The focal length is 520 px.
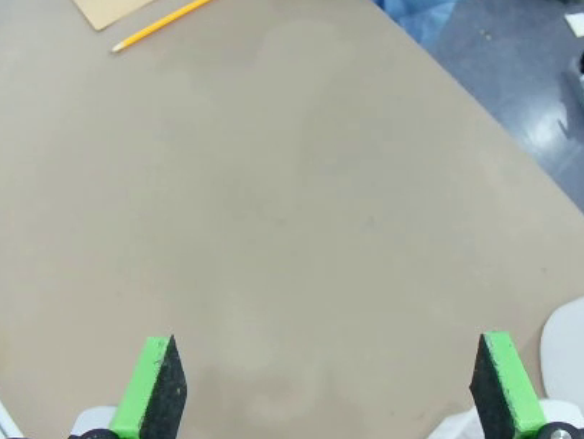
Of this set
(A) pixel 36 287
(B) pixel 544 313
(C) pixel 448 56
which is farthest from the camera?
(C) pixel 448 56

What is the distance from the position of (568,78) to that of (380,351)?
5.740 ft

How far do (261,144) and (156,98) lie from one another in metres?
0.124

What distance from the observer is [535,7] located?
6.126 ft

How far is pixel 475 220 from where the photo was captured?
0.524 metres

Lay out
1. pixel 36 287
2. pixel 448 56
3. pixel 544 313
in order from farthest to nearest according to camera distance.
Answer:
pixel 448 56
pixel 544 313
pixel 36 287

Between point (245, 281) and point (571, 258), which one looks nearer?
point (245, 281)

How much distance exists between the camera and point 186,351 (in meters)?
0.450

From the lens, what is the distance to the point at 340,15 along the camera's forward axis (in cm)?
59.7

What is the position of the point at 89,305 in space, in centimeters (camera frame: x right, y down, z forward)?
(-18.7, 8.0, 45.4)

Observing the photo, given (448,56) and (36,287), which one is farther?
(448,56)

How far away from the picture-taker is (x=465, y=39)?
68.70 inches

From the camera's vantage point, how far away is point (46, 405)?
1.370ft

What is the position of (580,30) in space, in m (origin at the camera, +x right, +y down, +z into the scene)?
(1.201, -0.791, 1.856)

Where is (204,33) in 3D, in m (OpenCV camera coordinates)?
(-0.102, -0.210, 0.566)

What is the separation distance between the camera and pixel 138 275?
0.468 m

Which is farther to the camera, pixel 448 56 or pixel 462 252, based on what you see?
pixel 448 56

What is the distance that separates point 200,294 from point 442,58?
1506 millimetres

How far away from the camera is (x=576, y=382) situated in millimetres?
411

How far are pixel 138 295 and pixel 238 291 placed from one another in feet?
0.301

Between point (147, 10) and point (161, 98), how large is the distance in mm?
129

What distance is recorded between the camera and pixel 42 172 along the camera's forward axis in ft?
1.608

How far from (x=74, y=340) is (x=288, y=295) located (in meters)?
0.203
